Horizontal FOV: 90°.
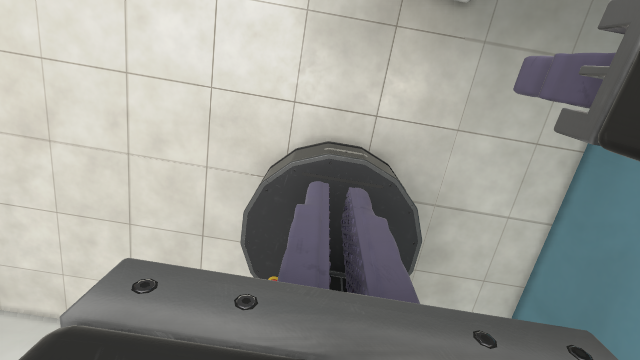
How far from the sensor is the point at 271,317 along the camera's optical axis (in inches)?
2.47

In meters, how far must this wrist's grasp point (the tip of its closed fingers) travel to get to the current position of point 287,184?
0.80

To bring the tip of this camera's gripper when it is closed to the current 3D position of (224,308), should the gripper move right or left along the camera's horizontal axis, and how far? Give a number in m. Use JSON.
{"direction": "left", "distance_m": 0.028}

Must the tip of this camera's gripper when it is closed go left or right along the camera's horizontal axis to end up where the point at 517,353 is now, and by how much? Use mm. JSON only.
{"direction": "right", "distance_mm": 31}

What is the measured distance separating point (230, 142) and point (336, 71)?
0.47 meters

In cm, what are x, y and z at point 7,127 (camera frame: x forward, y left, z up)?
(120.1, 117.5, 19.7)

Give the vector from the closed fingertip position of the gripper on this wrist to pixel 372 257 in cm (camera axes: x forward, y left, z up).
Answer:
(-7.4, -0.9, -1.3)

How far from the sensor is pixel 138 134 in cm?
119.7

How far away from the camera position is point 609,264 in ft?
3.31

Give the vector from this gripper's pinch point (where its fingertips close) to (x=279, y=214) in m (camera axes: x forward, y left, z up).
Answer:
(0.825, 0.137, -0.095)

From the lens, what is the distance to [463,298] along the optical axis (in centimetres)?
138.7

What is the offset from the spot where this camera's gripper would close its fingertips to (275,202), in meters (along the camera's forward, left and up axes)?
(0.813, 0.148, -0.056)

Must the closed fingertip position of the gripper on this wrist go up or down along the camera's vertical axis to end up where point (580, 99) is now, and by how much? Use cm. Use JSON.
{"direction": "up", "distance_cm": 5.4}

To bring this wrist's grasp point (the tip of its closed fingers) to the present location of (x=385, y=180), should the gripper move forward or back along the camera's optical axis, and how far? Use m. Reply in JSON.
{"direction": "forward", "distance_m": 0.782}

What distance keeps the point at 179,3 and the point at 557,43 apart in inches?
49.74

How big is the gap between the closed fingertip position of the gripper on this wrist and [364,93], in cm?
100.9

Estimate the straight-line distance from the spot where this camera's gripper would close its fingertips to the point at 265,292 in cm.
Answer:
11.8

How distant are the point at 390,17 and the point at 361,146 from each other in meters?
0.44

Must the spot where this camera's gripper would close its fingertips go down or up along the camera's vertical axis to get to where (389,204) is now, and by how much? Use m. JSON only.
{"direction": "down", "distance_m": 0.062}

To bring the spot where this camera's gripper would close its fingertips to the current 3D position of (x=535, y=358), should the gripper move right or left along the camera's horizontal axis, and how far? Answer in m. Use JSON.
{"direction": "right", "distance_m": 0.034}
